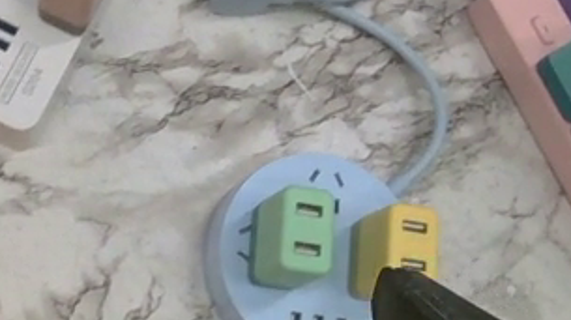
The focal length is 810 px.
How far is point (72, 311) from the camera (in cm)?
40.2
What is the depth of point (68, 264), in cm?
40.8
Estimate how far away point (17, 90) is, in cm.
39.3
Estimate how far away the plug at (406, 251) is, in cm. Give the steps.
True size ≈ 4.0 cm
Opposite edges: (352, 251), (437, 251)
Size in the image = 437 - 352 = 85 px
Depth = focal length · true size / size in the image = 810 · 4.0 / 85 = 38.1 cm
